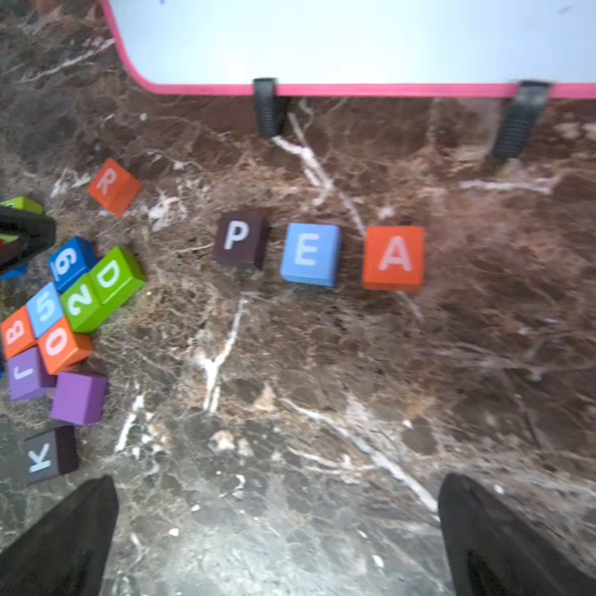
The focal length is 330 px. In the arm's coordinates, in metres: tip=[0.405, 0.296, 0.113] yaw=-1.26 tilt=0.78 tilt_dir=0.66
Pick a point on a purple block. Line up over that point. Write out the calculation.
Purple block: at (79, 393)
Going straight down, the gripper lands at: (329, 451)
Offset right in the image ≈ -0.165 m
Offset up in the image ≈ 0.028 m
Image right, in the arm's axes = (cos(yaw), sin(yaw)) = (cos(-1.26), sin(-1.26)) = (0.306, -0.952)
Image up, in the arm's axes = (-sin(yaw), cos(yaw)) = (0.952, 0.306)
Move = offset right · image right + offset up · image up = -0.165 · (0.306, -0.952) + 0.028 · (0.952, 0.306) = (-0.024, 0.166) m
Target = tip + move = (0.405, 0.296) + (-0.024, 0.166) = (0.381, 0.462) m
Length of the move = √((-0.024)² + 0.166²) = 0.168 m
Already lined up (within 0.02 m)? 0.168 ≥ 0.02, so no
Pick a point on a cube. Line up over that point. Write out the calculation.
Cube: at (242, 228)
Going straight down, the gripper lands at: (329, 451)
Offset right in the image ≈ -0.047 m
Offset up in the image ≈ 0.122 m
Image right, in the arm's axes = (cos(yaw), sin(yaw)) = (cos(-1.26), sin(-1.26)) = (0.306, -0.952)
Image up, in the arm's axes = (-sin(yaw), cos(yaw)) = (0.952, 0.306)
Move = offset right · image right + offset up · image up = -0.047 · (0.306, -0.952) + 0.122 · (0.952, 0.306) = (0.102, 0.082) m
Target = tip + move = (0.405, 0.296) + (0.102, 0.082) = (0.507, 0.378) m
Length of the move = √(0.102² + 0.082²) = 0.131 m
Already lined up (within 0.02 m)? 0.131 ≥ 0.02, so no
